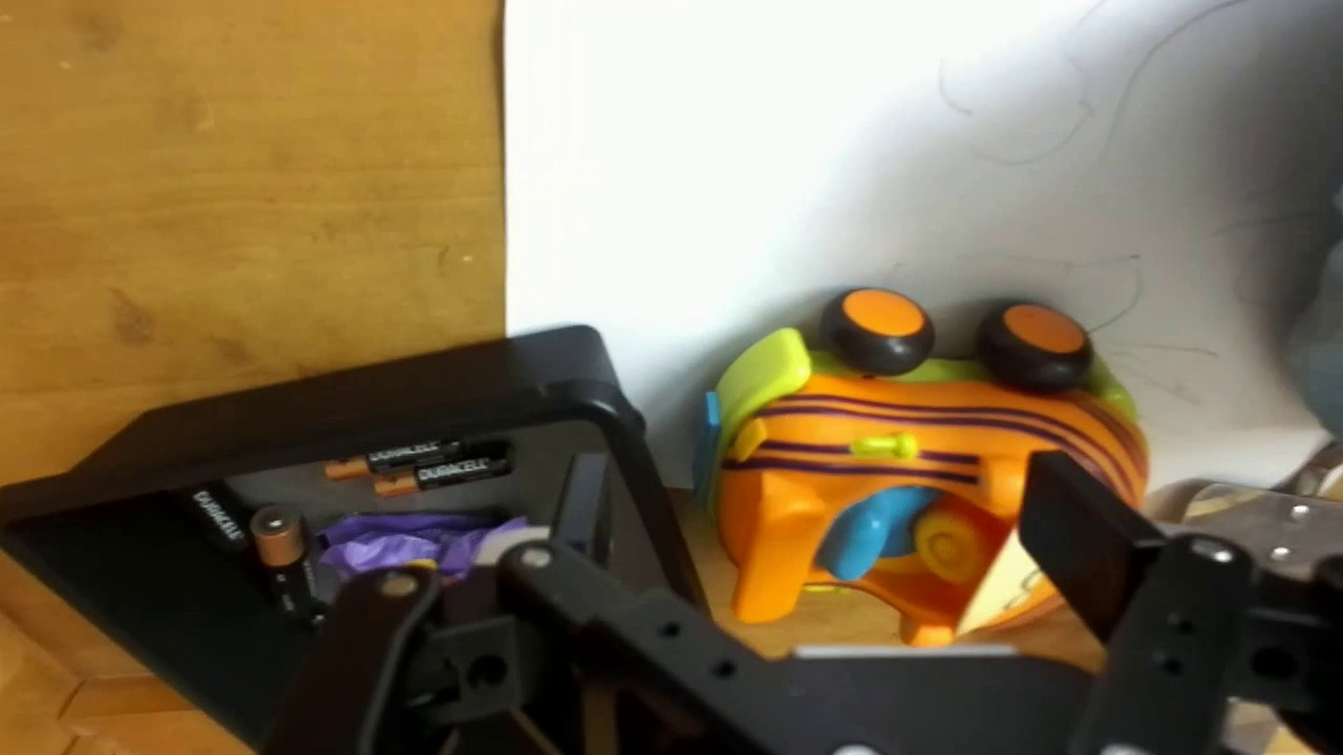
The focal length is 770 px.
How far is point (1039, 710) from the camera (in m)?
0.086
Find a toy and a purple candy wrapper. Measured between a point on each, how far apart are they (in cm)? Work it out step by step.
Toy: at (869, 441), depth: about 18.3 cm
Purple candy wrapper: at (375, 541), depth: about 24.4 cm
Difference across the image: about 14.6 cm
Depth difference = 24.4 - 18.3 = 6.1 cm
Distance = sqrt(difference across the image^2 + depth difference^2) = sqrt(14.6^2 + 6.1^2) = 15.8 cm
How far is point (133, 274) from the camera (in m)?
0.206
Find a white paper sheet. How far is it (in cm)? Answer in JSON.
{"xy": [1065, 153], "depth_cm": 18.4}
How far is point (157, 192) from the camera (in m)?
0.191
